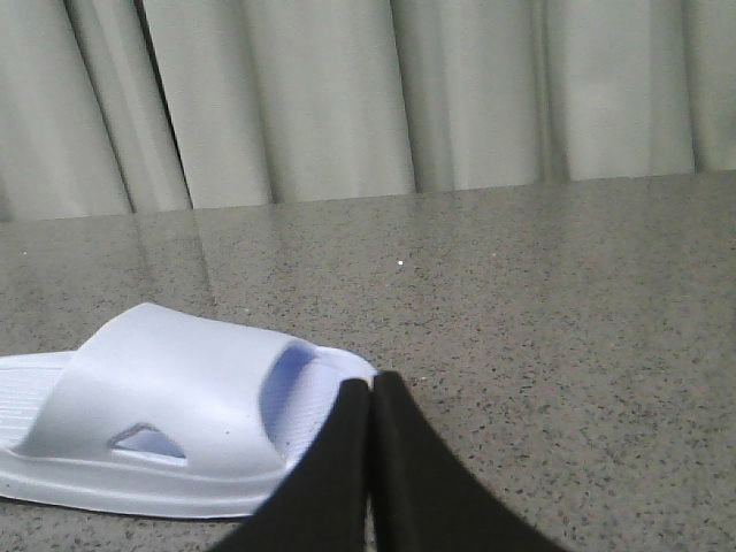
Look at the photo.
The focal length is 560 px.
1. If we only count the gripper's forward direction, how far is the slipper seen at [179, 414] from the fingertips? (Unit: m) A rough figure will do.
about 0.08 m
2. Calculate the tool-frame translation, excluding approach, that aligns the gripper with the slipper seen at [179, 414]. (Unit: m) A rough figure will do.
0.07 m to the left / 0.06 m down
